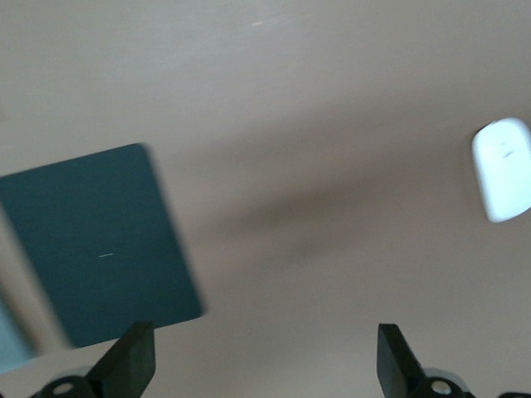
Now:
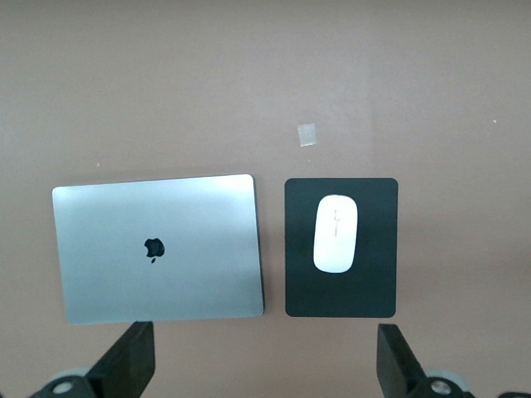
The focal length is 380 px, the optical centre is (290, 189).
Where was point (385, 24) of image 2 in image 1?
out of view
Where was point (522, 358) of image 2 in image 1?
[372, 316]
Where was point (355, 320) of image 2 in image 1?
[158, 330]
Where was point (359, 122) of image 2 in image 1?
[58, 74]
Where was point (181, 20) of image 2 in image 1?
out of view
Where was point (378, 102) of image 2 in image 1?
[75, 35]
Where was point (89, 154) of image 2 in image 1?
out of view
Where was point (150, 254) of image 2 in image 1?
out of view
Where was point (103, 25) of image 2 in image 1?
out of view
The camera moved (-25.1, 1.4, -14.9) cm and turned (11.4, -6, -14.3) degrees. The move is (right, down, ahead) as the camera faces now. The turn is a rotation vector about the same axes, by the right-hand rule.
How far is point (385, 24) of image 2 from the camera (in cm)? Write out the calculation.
In image 1: out of view, so can't triangulate
Depth by eye ≈ 52.4 cm
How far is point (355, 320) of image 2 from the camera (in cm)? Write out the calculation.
In image 1: (158, 330)
Lens distortion: small
Corrected for the turn = (158, 330) rotated by (-11.4, 6, 14.3) degrees = (150, 380)
Shift in x = 150 - 355 = -205 px
Pixels from centre = 150 - 290 = -140 px
Depth = (focal length · move right - pixels from centre · move ahead) / shift = (380 · (-25.1) - (-140) · (-14.9)) / (-205) = (-9538 - 2086) / (-205) = -11624 / (-205) = 56.7 cm
